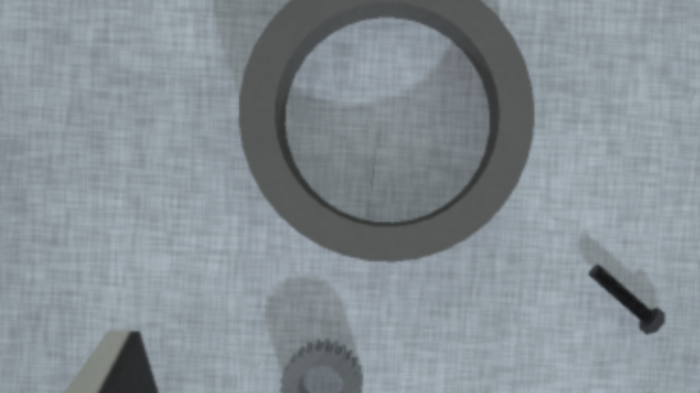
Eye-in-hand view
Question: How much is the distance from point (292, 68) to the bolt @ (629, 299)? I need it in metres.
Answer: 0.149 metres.

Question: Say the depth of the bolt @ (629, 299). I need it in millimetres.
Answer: 247 millimetres.

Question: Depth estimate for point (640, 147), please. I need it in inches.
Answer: 9.9 inches.

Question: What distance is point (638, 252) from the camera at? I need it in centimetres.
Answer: 25.3 centimetres.

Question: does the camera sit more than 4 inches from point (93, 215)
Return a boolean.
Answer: True

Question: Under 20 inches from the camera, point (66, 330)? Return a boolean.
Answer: True

